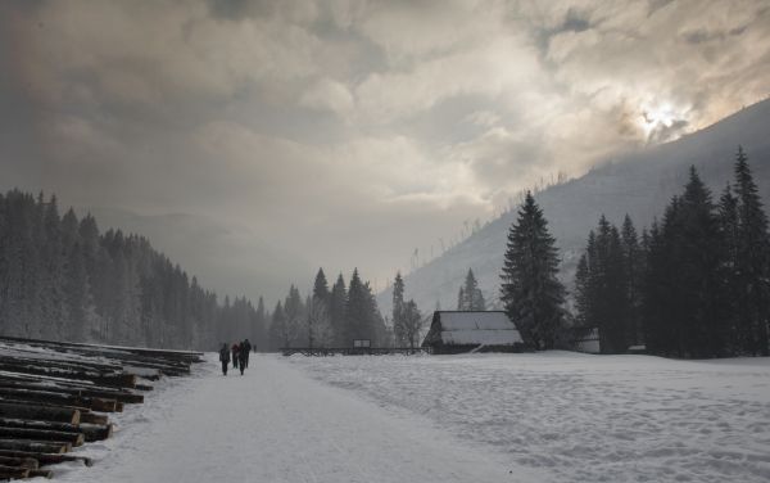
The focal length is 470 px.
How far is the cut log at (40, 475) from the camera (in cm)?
625.4
